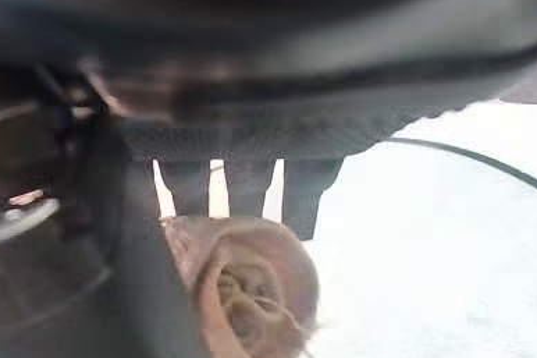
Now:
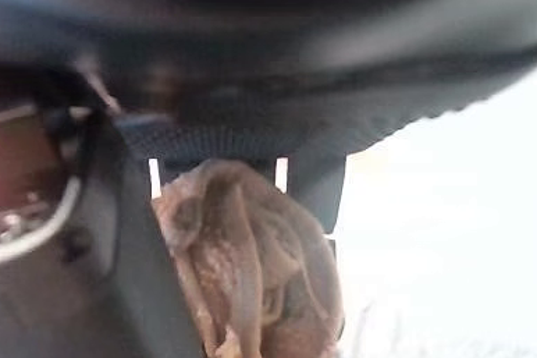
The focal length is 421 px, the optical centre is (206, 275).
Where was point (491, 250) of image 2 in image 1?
[419, 322]
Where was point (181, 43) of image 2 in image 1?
on the gripper
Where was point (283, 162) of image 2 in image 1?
on the gripper
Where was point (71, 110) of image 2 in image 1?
on the gripper
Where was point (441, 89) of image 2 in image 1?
on the gripper
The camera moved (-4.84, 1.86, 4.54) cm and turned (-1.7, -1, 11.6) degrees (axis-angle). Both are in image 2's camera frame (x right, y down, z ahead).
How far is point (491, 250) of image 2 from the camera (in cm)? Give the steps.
In image 1: (419, 322)
Lens distortion: small
Without the rotation = (419, 322) rotated by (1.7, 1, -11.6) degrees = (432, 265)
Parallax in x = 432 - 491 = -59 px
Pixels from centre = 432 - 206 = 226 px
Depth = (focal length · move right - pixels from centre · move ahead) / parallax = (421 · (-4.84) - 226 · 4.54) / (-59) = (-2037.64 - 1026.04) / (-59) = -3063.68 / (-59) = 51.9 cm
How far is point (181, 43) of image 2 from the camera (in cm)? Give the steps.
In image 1: it moves with the camera, so can't triangulate
Estimated depth ≈ 5.4 cm
